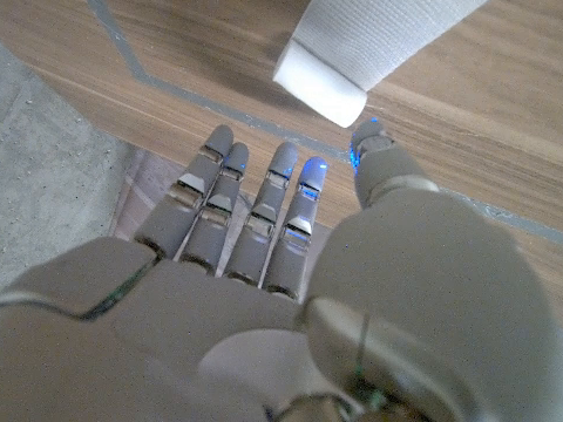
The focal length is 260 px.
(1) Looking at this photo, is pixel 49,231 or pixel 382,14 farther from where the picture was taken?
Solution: pixel 49,231
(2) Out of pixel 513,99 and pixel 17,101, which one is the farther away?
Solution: pixel 17,101
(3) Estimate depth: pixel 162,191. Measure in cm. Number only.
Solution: 47.6
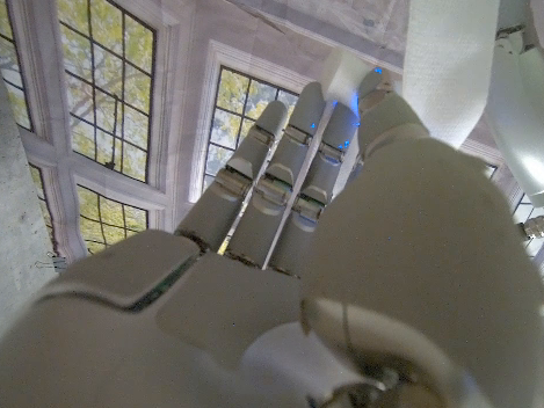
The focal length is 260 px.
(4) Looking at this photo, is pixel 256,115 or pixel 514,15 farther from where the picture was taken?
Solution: pixel 256,115
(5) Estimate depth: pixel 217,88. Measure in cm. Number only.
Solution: 50.7
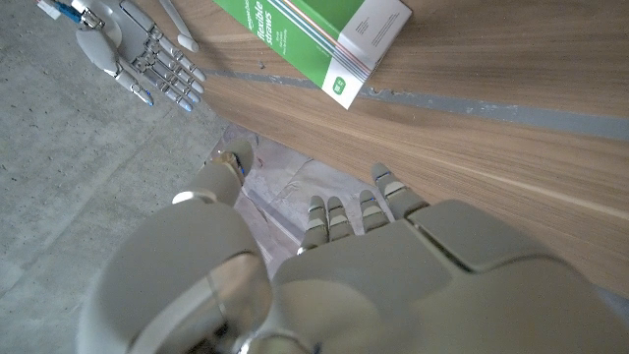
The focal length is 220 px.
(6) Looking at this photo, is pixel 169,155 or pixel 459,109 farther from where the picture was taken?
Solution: pixel 169,155
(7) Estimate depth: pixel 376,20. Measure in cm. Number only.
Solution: 17.5
